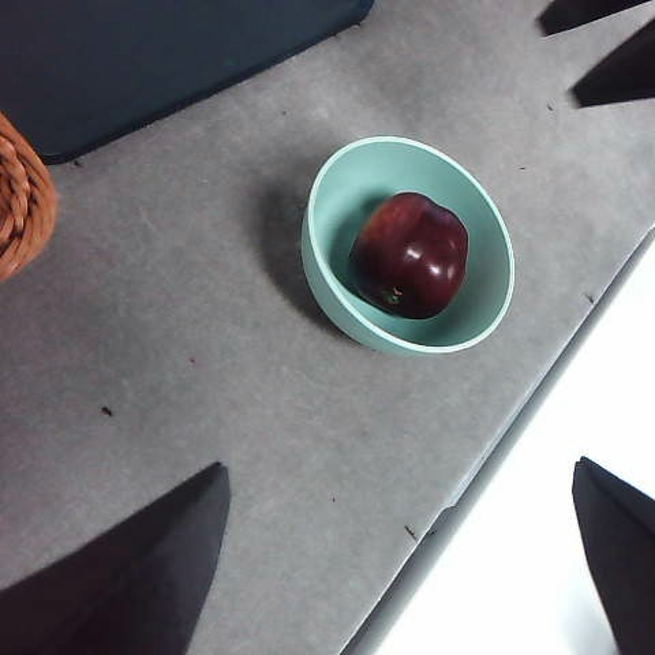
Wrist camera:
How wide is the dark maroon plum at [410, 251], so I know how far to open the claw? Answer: I'd put it at 60mm.
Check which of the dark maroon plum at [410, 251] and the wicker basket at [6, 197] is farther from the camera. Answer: It's the dark maroon plum.
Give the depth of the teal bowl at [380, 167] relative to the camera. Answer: I'd say 347mm.
